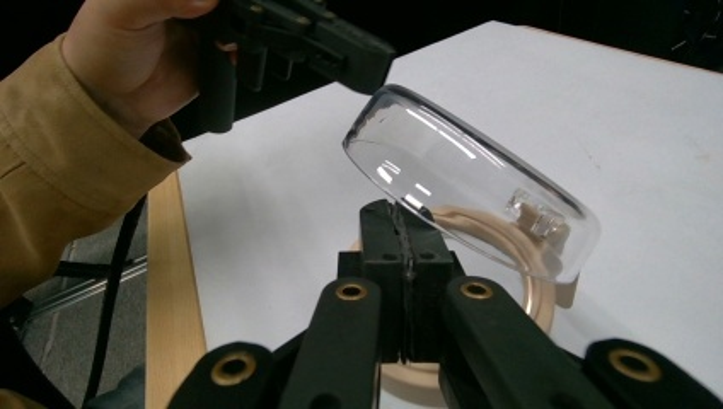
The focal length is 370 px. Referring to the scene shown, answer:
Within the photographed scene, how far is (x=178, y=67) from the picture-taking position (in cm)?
24.1

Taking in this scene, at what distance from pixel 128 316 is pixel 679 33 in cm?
203.3

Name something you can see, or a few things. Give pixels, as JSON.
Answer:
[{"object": "small clear knob", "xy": [534, 218]}, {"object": "clear domed lid", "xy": [461, 183]}]

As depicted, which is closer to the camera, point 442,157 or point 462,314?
point 462,314

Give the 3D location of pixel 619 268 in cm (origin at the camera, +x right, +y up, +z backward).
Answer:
(15.9, -3.9, -22.5)

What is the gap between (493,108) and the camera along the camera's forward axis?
0.385 meters

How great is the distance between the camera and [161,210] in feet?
1.200

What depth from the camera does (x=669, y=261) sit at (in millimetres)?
223

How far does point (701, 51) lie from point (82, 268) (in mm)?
2255

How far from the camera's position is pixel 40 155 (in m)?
0.225

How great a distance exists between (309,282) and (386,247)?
191 millimetres

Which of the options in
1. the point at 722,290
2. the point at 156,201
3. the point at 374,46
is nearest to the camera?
the point at 374,46

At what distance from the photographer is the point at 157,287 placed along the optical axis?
0.966ft

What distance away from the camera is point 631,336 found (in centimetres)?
19.6

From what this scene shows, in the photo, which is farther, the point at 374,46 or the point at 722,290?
the point at 722,290

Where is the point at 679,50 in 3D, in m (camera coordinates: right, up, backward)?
(1.145, 0.553, -1.324)

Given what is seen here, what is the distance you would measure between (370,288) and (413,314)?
0.041 ft

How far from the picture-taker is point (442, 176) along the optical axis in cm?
9.9
